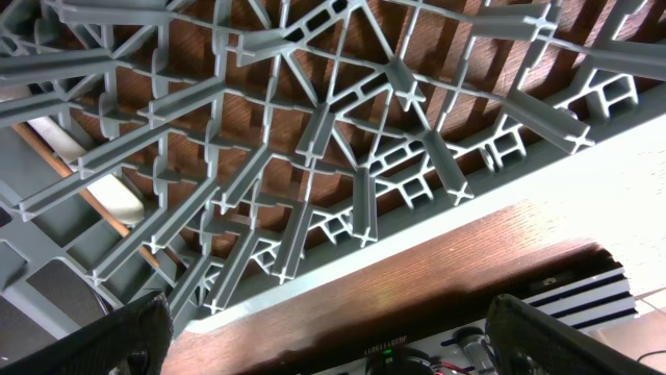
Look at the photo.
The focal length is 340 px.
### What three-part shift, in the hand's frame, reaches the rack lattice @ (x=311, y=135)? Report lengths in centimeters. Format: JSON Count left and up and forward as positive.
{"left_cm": 1.0, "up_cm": 2.4, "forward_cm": 9.4}

